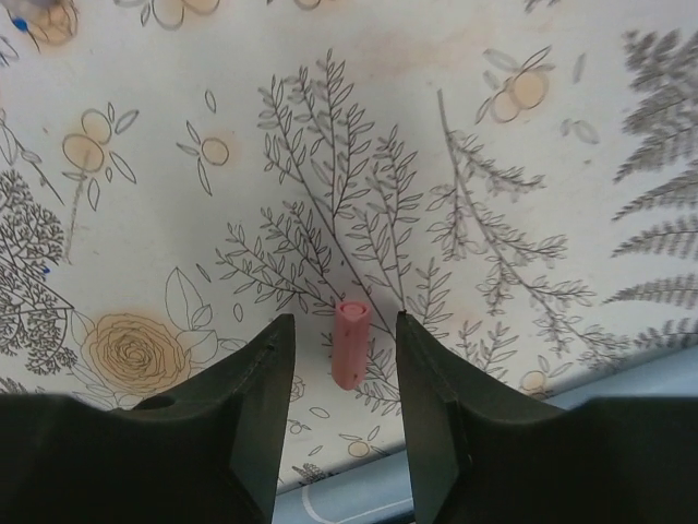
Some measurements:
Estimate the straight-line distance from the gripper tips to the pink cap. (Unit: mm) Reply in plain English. It's 4 mm.
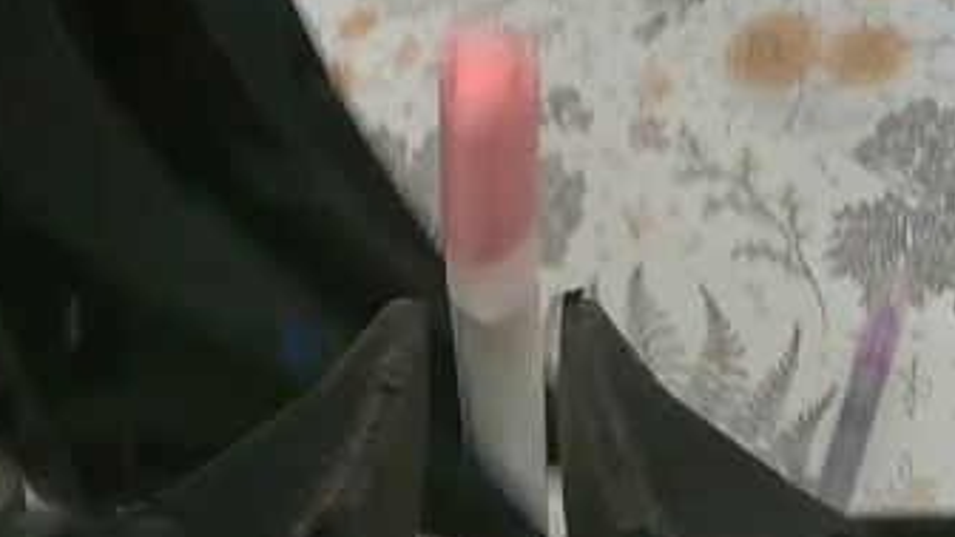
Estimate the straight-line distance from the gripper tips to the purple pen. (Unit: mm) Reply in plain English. It's 286 mm.
